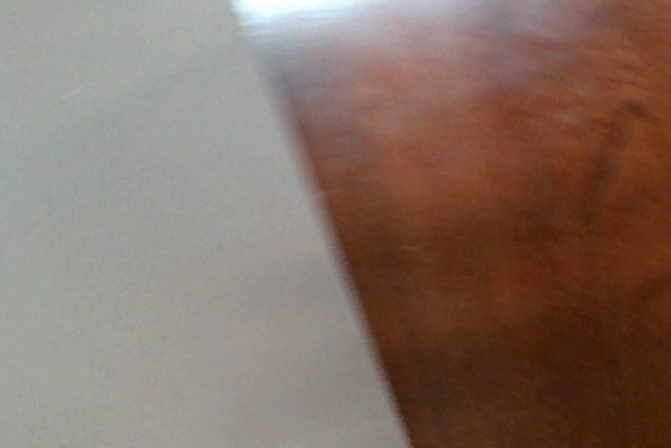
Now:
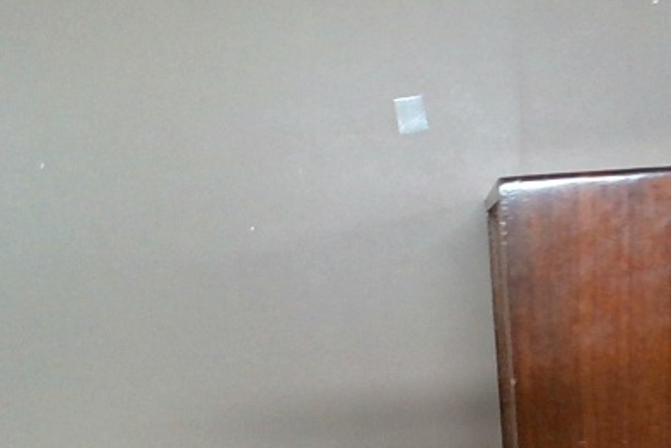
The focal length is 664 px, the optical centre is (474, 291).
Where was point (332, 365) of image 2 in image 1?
[208, 224]
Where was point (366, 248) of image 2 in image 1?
[203, 87]
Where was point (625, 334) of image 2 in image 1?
[430, 112]
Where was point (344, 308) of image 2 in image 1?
[200, 160]
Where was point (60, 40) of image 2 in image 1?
out of view
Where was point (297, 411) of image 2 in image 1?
[189, 279]
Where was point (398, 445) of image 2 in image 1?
[302, 291]
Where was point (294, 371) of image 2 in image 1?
[171, 239]
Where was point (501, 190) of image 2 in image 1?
out of view
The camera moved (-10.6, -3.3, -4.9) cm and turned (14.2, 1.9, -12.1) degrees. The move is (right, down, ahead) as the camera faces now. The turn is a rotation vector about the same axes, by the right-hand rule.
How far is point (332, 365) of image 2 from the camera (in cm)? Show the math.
Same point in image 1: (208, 224)
Lens distortion: small
Without the rotation = (208, 224) rotated by (-14.2, -1.9, 12.1) degrees = (186, 331)
Disparity in x = 186 − 332 = -146 px
Pixels from centre = 186 − 474 = -288 px
Depth = (focal length × move right − pixels from centre × move ahead) ÷ disparity = (664 × (-10.6) − (-288) × (-4.9)) ÷ (-146) = (-7038.4 − 1411.2) ÷ (-146) = -8449.6 ÷ (-146) = 57.9 cm
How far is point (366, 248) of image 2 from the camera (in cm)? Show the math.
Same point in image 1: (203, 87)
Lens distortion: small
Without the rotation = (203, 87) rotated by (-14.2, -1.9, 12.1) degrees = (222, 203)
Disparity in x = 222 − 366 = -144 px
Pixels from centre = 222 − 474 = -252 px
Depth = (focal length × move right − pixels from centre × move ahead) ÷ disparity = (664 × (-10.6) − (-252) × (-4.9)) ÷ (-144) = (-7038.4 − 1234.8) ÷ (-144) = -8273.2 ÷ (-144) = 57.5 cm
